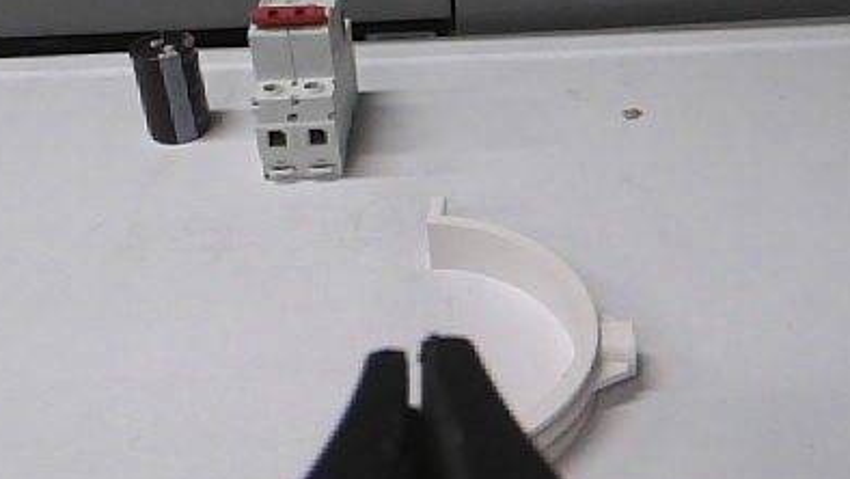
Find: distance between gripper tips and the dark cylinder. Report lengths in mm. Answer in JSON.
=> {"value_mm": 395}
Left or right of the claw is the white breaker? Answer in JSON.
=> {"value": "left"}
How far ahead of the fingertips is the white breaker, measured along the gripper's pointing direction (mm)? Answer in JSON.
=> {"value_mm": 330}
